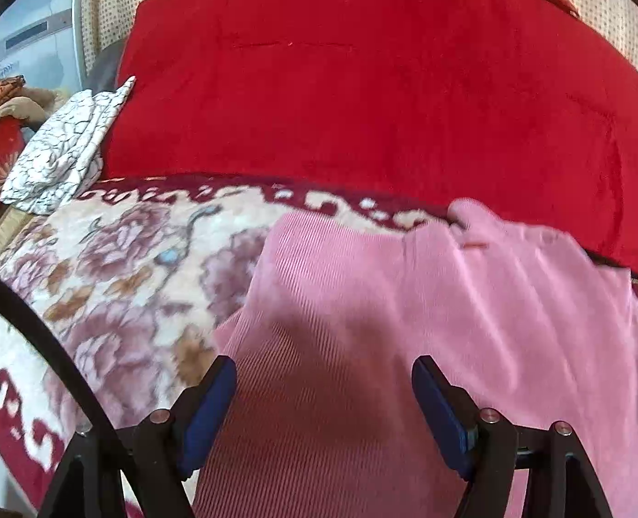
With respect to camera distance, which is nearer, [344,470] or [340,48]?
[344,470]

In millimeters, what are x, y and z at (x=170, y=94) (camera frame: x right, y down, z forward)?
(-279, -320, 415)

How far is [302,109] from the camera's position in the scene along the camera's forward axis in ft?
1.229

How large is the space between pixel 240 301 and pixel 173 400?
89 millimetres

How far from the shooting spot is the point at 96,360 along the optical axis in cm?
15.6

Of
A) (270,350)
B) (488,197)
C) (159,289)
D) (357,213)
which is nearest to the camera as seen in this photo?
(270,350)

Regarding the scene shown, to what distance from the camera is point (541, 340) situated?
11.9cm

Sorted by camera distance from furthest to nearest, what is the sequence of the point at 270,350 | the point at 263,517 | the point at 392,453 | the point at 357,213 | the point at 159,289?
1. the point at 357,213
2. the point at 159,289
3. the point at 270,350
4. the point at 392,453
5. the point at 263,517

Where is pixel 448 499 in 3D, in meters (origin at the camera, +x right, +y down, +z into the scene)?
(0.050, 0.091, 0.069)

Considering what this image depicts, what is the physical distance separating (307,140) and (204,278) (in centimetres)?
26.0

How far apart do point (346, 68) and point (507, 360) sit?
16.57 inches

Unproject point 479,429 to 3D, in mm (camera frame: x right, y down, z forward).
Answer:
(47, 48, 61)

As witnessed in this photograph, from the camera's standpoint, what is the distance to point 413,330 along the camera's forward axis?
0.133 metres

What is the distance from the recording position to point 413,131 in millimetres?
351

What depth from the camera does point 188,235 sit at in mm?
253

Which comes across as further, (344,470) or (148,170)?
(148,170)

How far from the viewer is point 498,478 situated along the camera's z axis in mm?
39

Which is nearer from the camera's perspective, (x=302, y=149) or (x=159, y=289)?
(x=159, y=289)

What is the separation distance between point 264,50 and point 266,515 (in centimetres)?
54.3

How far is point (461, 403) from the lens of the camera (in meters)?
0.073

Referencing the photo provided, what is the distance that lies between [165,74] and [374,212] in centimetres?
50.9

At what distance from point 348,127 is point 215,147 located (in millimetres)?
207

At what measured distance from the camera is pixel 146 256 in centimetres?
24.7
